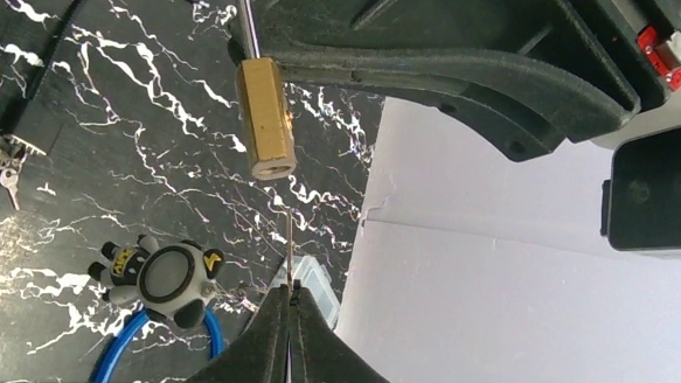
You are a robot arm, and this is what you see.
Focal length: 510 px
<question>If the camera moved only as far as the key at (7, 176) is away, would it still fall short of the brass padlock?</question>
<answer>No.</answer>
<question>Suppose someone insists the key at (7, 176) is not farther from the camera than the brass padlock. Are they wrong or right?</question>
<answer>Wrong.</answer>
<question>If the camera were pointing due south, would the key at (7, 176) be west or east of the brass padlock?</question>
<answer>East.</answer>
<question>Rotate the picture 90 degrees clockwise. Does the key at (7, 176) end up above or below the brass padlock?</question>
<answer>Above.</answer>
